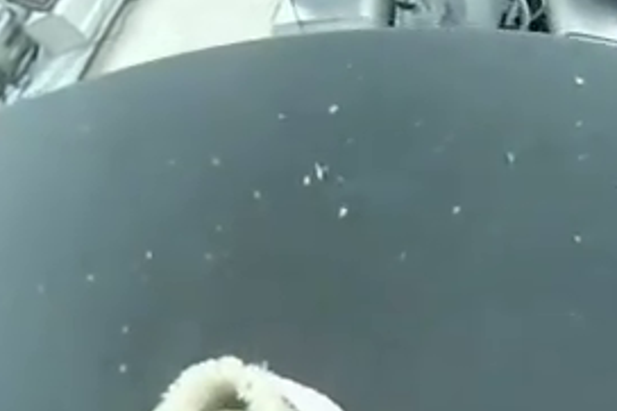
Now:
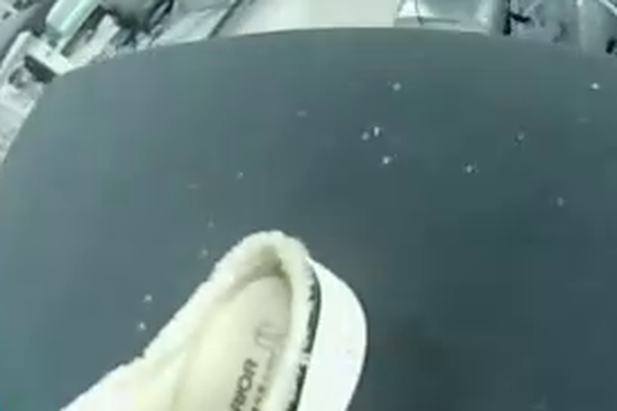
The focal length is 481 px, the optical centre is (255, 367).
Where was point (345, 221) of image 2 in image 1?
[305, 304]
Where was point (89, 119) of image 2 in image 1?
out of view
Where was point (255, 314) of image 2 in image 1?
out of view
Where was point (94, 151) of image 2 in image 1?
out of view
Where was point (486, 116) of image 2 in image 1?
[460, 134]
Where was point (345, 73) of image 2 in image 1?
[261, 99]
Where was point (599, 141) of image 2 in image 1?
[603, 150]
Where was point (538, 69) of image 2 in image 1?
[507, 64]
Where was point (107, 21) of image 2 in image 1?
out of view
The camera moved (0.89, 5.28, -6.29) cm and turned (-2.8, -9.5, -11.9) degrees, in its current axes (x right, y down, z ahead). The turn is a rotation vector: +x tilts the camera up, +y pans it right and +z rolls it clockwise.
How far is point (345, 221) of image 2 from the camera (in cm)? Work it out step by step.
Match in image 1: (305, 304)
Lens distortion: too large to triangulate
Depth by eye ≈ 25.3 cm
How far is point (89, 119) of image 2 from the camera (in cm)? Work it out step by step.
Match in image 1: out of view, so can't triangulate
Depth by eye ≈ 45.2 cm
